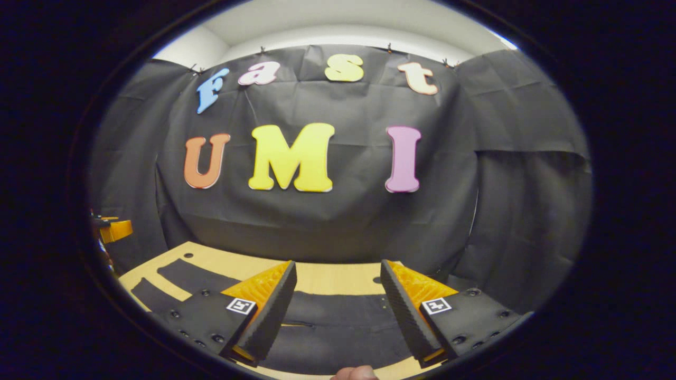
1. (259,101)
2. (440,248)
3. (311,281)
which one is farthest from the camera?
(440,248)

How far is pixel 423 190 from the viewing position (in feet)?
2.324

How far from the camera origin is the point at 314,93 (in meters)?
0.641

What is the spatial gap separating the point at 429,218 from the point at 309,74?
99.1 cm

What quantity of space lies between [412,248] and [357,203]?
37.7cm

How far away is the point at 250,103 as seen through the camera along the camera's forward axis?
0.603 meters

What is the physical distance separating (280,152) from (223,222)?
435 mm

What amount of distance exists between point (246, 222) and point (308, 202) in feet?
0.975

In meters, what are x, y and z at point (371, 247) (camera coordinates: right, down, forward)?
(0.141, 0.273, 0.719)

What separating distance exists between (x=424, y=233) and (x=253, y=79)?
4.004ft

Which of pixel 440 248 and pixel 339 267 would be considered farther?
pixel 440 248

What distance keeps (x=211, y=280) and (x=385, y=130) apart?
93.4 centimetres

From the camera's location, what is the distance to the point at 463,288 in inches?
25.49

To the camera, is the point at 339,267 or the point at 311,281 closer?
the point at 311,281

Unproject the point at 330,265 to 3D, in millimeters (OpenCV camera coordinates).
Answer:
(-37, 326, 628)

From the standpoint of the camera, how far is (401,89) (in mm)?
660

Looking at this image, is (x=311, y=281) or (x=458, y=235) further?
(x=458, y=235)

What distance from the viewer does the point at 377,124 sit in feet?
2.205

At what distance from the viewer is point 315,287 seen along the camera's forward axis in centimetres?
47.0

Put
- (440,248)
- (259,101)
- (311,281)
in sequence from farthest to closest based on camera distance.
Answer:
(440,248) > (259,101) > (311,281)

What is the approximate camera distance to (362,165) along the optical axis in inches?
26.72

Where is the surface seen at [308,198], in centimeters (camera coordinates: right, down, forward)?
(-12.4, 2.1, 67.4)

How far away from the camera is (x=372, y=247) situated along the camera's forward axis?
72.0 centimetres
